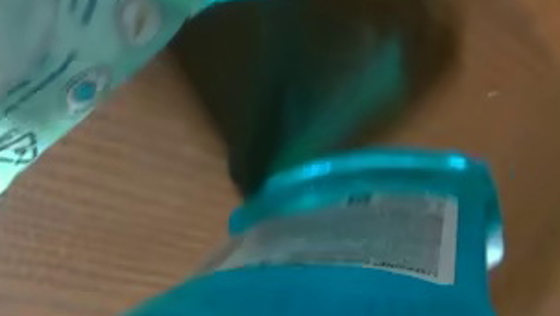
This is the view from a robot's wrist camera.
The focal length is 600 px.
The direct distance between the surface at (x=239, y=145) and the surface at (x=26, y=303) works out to 80 millimetres.
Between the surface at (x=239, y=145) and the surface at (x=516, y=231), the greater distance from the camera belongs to the surface at (x=516, y=231).
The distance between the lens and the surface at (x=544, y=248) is 328 millimetres.
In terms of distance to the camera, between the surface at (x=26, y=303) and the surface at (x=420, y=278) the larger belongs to the surface at (x=26, y=303).
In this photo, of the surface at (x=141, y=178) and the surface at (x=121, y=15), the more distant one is the surface at (x=141, y=178).
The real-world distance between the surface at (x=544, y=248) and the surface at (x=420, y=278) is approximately 266 millimetres.
